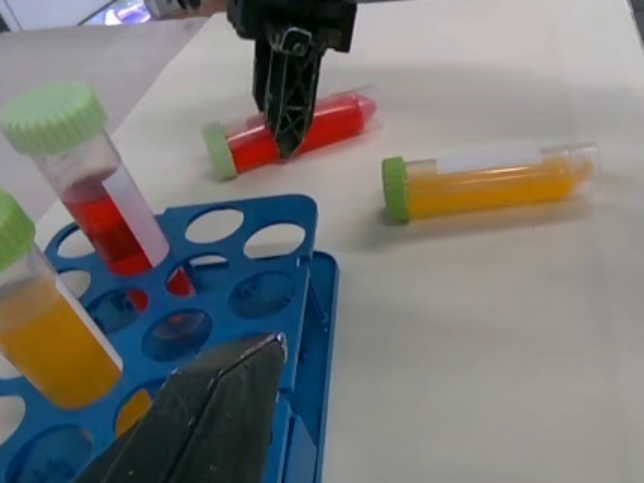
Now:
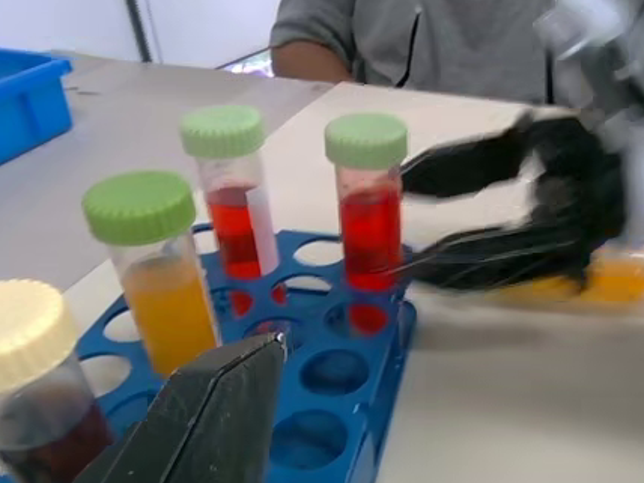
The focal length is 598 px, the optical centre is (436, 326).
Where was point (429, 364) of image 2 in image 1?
[357, 321]
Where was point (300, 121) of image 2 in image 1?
[176, 70]
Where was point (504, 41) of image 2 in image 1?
out of view
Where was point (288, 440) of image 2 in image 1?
hidden
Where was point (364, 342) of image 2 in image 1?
[275, 318]
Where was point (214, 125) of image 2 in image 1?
[39, 113]
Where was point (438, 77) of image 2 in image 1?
out of view
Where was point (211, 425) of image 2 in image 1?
on the gripper
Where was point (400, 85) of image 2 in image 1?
hidden
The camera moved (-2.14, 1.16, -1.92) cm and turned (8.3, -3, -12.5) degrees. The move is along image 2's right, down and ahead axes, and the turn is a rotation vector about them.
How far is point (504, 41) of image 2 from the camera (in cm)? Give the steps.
Match in image 1: out of view, so can't triangulate
Depth by eye: about 77.8 cm
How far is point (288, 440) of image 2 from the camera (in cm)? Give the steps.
Match in image 1: hidden, so can't triangulate
Depth by eye: about 21.6 cm
